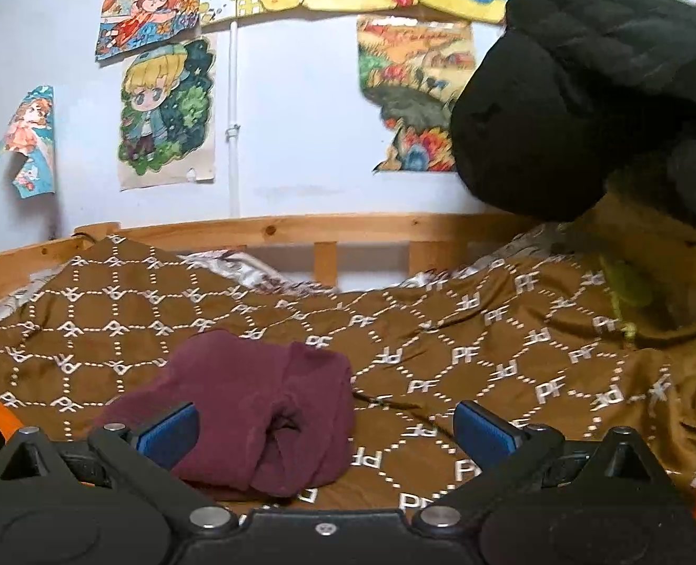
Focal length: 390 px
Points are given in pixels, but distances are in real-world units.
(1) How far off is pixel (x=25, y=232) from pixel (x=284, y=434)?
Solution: 1.079 m
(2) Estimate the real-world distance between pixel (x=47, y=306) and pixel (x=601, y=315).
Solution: 0.769 m
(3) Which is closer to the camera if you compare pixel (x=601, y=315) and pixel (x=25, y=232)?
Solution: Pixel (x=601, y=315)
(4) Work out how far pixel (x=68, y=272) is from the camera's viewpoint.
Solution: 0.525 m
